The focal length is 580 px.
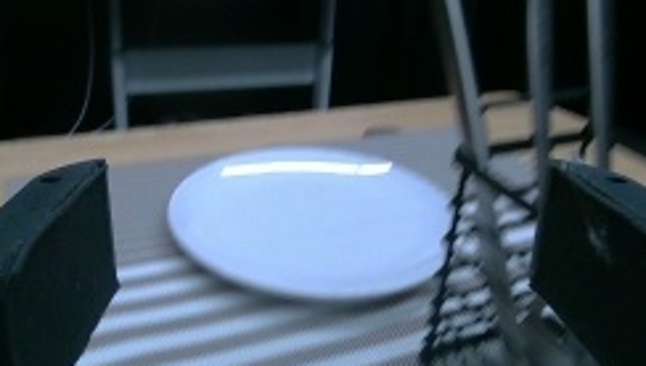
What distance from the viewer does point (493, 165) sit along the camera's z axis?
1.780 feet

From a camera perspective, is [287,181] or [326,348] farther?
[287,181]

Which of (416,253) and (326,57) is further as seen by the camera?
(326,57)

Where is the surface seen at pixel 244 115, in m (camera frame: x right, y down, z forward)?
(-0.321, -0.276, 2.324)

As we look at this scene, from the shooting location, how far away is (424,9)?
2426 mm

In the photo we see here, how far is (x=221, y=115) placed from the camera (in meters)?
2.29

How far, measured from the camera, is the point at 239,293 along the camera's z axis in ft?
1.12

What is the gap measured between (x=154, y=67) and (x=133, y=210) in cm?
152.8

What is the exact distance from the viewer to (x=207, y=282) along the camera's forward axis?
1.138 ft

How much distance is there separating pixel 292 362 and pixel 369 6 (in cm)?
217.8

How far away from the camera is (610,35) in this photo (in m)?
0.24

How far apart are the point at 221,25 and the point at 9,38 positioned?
71.6 centimetres

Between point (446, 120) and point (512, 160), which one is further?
point (446, 120)

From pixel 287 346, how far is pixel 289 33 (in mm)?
1958

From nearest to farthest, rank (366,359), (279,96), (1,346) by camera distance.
(1,346)
(366,359)
(279,96)

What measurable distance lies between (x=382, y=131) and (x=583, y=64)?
1.12 m

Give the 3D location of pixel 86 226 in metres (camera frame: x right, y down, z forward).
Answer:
(-0.034, 0.006, 0.081)

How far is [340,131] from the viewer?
592 mm

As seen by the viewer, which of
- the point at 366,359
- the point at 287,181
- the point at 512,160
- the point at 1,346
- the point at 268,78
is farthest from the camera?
the point at 268,78

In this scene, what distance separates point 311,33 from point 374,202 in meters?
1.83

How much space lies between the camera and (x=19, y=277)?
6.3 centimetres

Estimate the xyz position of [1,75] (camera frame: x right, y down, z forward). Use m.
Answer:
(-1.081, -0.360, 1.824)

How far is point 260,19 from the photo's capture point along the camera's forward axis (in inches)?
82.21
